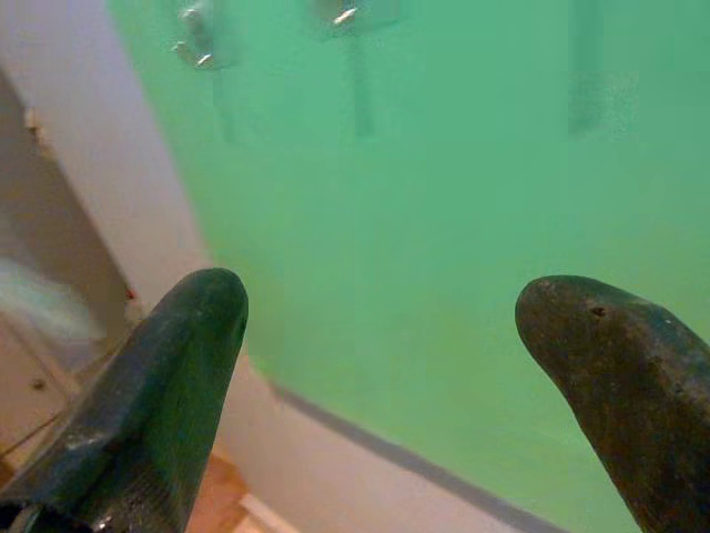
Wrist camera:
The camera sees point (498,58) at a depth of 148 millimeters.
From the lens, point (259,104) is about 237 millimeters away.
Point (436,94) lies at roughly 169 millimeters from the camera.
The camera's distance to point (606,300) comes out to 76 millimeters.
Looking at point (286,59) and point (253,119), the one further back is point (253,119).
